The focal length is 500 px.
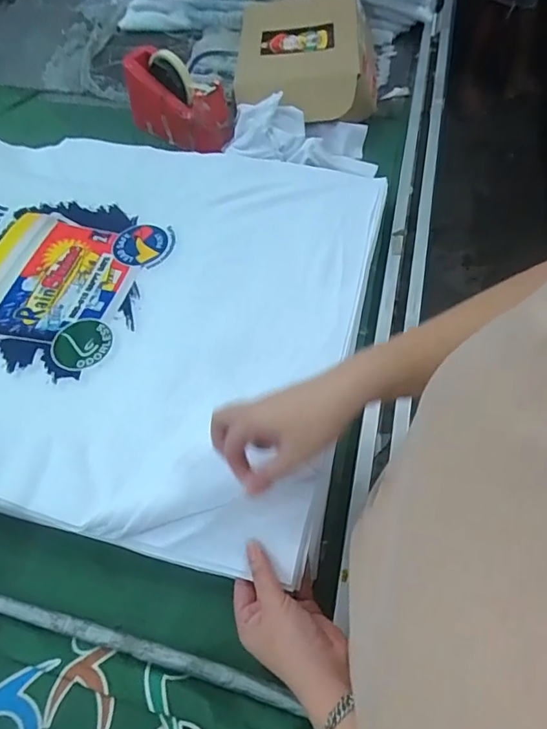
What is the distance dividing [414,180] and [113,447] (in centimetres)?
60.7

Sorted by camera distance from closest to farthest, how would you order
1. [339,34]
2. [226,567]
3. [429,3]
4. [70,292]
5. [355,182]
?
[226,567] → [70,292] → [355,182] → [339,34] → [429,3]

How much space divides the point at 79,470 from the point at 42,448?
0.050 meters

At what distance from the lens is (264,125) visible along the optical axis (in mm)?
738

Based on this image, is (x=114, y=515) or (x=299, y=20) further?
(x=299, y=20)

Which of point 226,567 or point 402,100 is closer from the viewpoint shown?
point 226,567

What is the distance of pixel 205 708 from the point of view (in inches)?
16.35

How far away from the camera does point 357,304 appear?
0.640 m

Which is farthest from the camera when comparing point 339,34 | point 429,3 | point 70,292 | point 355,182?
point 429,3

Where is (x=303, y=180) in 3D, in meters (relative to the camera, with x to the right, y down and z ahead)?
(0.043, -0.263, 0.715)

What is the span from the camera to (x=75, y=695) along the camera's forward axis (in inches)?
17.16

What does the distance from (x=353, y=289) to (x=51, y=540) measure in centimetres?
45.9

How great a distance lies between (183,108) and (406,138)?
0.364 m

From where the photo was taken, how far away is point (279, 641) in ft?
1.277

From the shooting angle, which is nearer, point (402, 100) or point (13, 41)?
point (402, 100)

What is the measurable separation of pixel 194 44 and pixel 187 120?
336 mm

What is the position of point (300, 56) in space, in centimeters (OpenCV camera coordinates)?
(4.5, -50.2, 81.9)

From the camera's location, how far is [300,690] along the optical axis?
1.210 feet

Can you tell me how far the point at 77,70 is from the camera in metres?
0.932

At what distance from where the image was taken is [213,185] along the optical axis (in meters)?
0.711

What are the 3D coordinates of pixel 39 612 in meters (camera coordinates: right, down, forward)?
(-0.218, 0.232, 0.460)

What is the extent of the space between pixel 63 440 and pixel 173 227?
1.046ft

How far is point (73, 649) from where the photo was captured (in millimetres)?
454
